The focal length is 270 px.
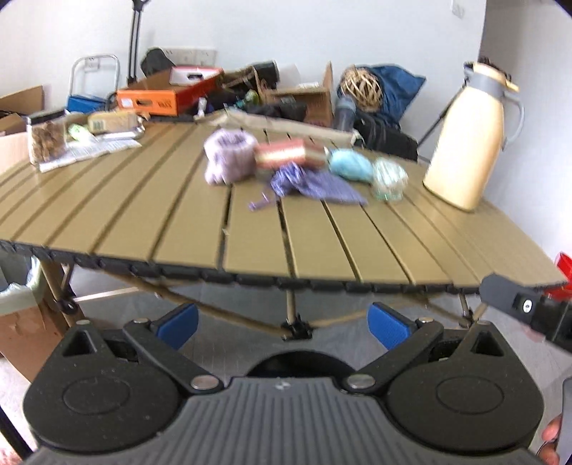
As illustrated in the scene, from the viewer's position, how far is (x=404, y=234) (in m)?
0.32

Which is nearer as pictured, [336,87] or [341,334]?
[341,334]

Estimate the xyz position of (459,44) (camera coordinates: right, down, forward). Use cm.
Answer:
(99.8, -110.4, 95.9)

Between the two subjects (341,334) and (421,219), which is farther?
(341,334)

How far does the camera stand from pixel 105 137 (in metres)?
0.45

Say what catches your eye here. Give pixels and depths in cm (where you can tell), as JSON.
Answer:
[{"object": "purple cloth", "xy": [315, 184], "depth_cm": 35.1}, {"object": "cream thermos jug", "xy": [468, 140], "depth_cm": 41.1}, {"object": "red-and-cream box", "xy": [286, 154], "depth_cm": 32.6}, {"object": "orange box", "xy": [161, 97], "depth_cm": 61.0}, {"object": "tan slatted folding table", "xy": [179, 215], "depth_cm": 26.7}, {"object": "lined bin", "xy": [18, 286]}]

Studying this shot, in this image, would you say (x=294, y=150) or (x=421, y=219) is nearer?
(x=294, y=150)

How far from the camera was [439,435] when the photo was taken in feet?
0.12

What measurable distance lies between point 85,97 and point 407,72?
1.52 m

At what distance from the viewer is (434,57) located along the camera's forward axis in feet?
3.31

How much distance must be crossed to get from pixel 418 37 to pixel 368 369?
60.92 inches

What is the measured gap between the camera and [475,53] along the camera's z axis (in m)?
0.98

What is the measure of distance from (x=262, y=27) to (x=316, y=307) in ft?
3.89

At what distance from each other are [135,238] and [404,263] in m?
0.27

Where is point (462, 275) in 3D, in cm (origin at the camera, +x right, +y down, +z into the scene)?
(21.5, 4.4, 26.9)

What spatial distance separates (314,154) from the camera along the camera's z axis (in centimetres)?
35.2

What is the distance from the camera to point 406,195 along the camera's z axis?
1.485 feet

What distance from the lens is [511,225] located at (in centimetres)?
49.2
